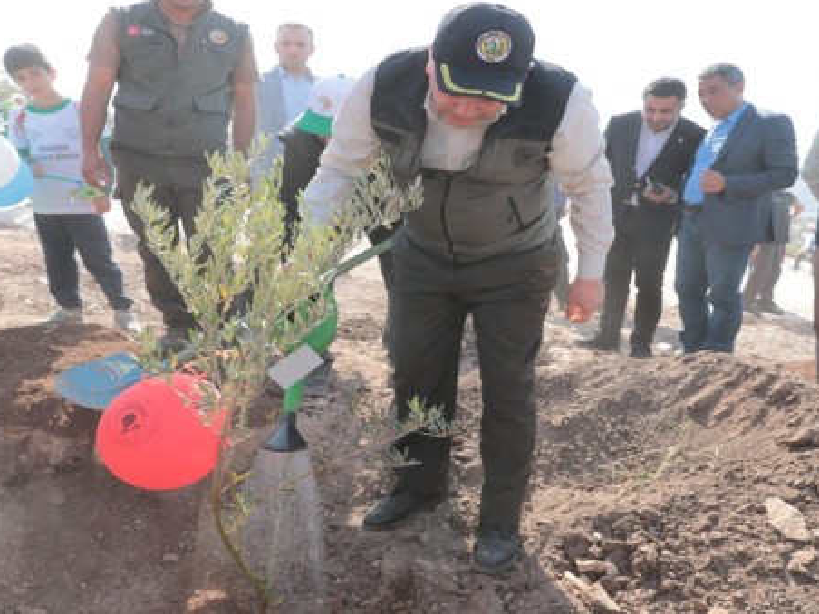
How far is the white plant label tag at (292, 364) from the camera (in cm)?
205.5
